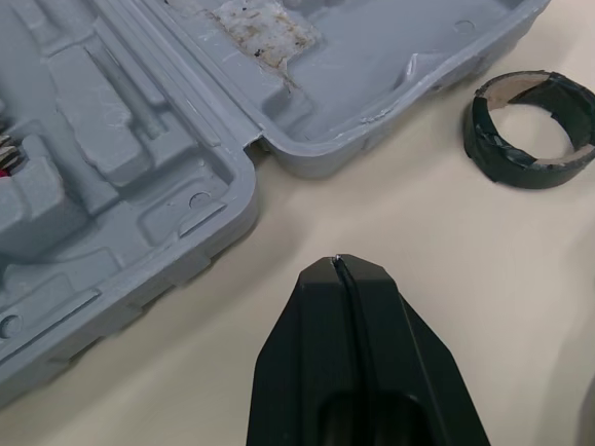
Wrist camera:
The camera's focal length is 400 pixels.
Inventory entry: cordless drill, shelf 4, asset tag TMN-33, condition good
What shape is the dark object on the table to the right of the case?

A round ring

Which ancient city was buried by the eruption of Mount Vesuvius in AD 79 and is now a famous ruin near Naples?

The city was Pompeii.

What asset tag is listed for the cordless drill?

TMN-33

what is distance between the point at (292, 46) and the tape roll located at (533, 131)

About 10.1 cm.

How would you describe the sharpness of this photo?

The photo is a little soft and grainy, but the main objects are still easy to make out.

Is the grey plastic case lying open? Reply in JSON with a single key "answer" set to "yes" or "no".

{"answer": "yes"}

